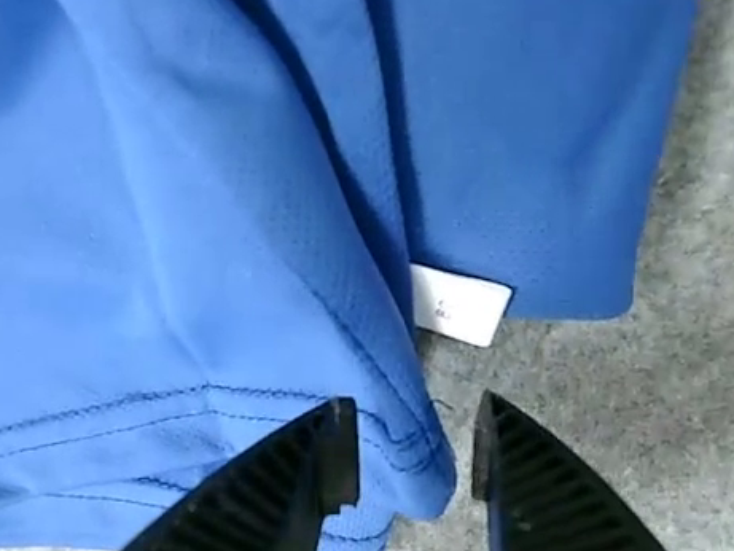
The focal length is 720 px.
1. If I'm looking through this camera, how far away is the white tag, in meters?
About 0.138 m.
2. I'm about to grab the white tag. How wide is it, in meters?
About 0.017 m.
